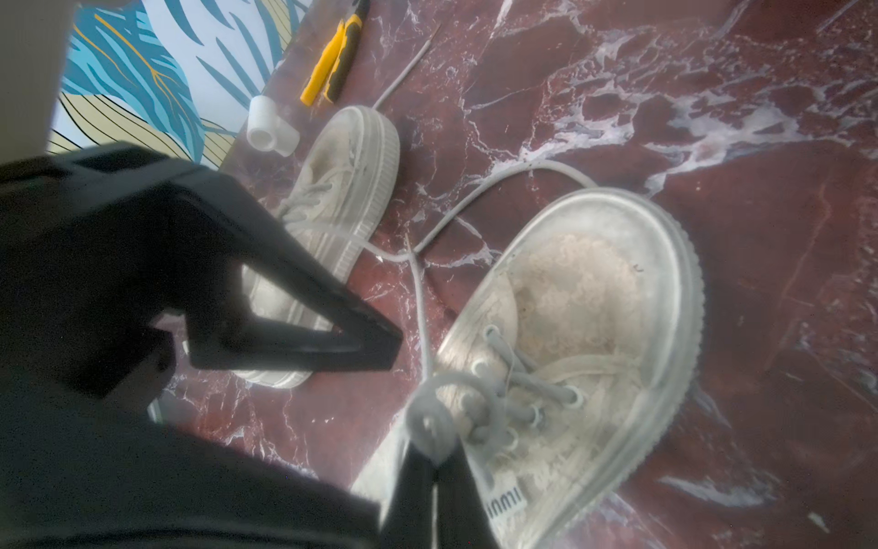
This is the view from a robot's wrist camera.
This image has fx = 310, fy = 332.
Q: How much left-right adjustment before the fingers are lined up with the white roll @ (272, 134)?
A) 20.3 centimetres to the right
B) 20.3 centimetres to the left
A: B
Q: whats the distance to the shoe @ (577, 326) from the gripper fingers
A) 3.6 centimetres
B) 8.8 centimetres
C) 5.6 centimetres
A: B
Q: Tell me whether the jaws would still fall short of the white roll @ (272, 134) once pushed 60 centimetres along their axis.
A) Yes
B) No
A: B
Q: Looking at the wrist camera feed, what's the up/down separation between the white roll @ (272, 134) and the gripper's pointing line?
A) 5.7 centimetres up
B) 5.7 centimetres down
A: A
